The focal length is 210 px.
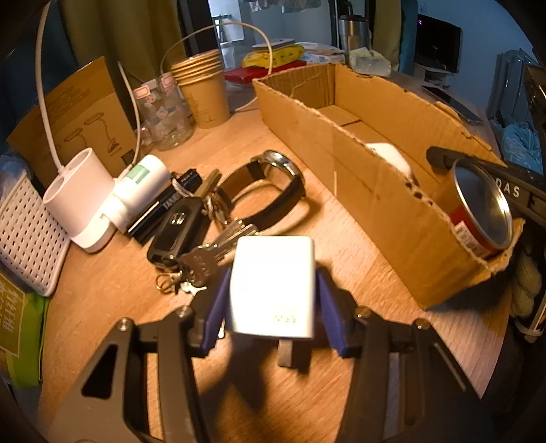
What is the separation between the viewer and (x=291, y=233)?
0.154m

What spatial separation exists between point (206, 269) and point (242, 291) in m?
0.036

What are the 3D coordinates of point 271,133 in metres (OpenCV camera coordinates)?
(0.000, -0.109, 0.246)

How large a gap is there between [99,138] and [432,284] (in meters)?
0.362

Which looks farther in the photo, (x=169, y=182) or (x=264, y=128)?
(x=264, y=128)

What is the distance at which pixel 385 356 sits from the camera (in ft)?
0.167

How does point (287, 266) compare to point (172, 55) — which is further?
point (172, 55)

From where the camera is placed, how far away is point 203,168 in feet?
0.728

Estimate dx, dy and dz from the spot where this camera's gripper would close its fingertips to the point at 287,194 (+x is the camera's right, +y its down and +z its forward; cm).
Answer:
(1.1, -5.2, 0.7)

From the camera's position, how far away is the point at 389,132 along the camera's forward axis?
0.633ft

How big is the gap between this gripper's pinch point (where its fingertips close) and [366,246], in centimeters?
7.1

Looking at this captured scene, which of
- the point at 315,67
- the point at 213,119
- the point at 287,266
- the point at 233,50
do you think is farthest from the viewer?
the point at 233,50

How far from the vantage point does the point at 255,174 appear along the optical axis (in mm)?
175

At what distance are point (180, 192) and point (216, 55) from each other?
19.9 centimetres

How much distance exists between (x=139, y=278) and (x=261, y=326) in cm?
11.8

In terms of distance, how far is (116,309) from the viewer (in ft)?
0.412

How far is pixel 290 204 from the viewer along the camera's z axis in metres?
0.141

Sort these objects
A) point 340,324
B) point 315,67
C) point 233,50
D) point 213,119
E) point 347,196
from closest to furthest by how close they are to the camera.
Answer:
point 340,324 → point 347,196 → point 315,67 → point 213,119 → point 233,50

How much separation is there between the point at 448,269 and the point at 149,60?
19.34 inches

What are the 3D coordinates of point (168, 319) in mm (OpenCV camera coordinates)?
(-40, 39, 69)

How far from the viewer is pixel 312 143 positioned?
0.508ft

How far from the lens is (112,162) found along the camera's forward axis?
222 mm

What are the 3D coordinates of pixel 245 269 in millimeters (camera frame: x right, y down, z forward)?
(-13, 26, 107)

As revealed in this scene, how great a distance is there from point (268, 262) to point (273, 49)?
0.437 meters

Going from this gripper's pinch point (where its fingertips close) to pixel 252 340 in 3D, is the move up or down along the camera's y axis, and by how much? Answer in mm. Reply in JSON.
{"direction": "down", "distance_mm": 37}

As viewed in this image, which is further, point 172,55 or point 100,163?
point 172,55

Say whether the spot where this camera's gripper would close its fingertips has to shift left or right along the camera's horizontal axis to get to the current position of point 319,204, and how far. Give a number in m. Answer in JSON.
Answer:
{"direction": "right", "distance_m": 0.040}
